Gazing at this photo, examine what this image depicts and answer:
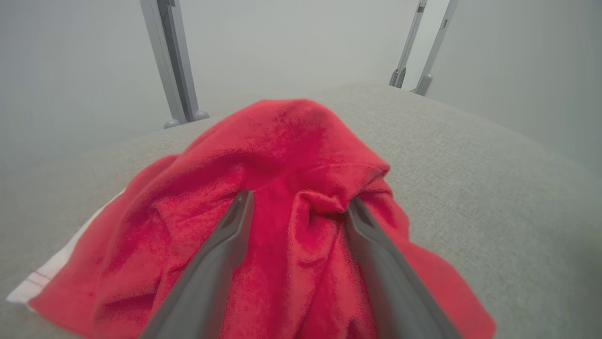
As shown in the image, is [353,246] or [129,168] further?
[129,168]

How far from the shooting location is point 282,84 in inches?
28.83

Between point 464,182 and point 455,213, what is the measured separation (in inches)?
2.34

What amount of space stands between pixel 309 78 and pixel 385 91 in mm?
377

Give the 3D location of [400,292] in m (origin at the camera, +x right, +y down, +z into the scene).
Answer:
(0.026, 0.030, 0.062)

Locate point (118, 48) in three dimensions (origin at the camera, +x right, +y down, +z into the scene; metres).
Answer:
(-0.352, -0.251, 0.422)

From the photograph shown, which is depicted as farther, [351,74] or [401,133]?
[351,74]

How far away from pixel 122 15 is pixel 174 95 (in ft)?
0.582

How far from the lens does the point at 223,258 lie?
71 mm

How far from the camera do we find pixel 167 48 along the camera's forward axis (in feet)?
1.591

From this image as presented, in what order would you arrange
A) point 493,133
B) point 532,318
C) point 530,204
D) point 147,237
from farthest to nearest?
point 493,133 → point 530,204 → point 532,318 → point 147,237

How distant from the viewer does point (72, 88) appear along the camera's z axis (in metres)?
0.404

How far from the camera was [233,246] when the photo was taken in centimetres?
7.7

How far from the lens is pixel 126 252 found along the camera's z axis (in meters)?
0.106

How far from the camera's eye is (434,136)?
12.98 inches

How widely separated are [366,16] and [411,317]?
91.0cm

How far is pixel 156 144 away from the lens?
9.78 inches

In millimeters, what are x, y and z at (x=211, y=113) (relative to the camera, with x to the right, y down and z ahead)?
(-250, -185, 635)

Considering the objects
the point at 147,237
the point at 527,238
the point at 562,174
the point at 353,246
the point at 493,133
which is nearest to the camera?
the point at 353,246

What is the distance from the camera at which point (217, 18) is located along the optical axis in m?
0.511

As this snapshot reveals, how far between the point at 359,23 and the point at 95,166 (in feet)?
2.763

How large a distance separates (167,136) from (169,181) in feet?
0.638

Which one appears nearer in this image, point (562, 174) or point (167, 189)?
point (167, 189)
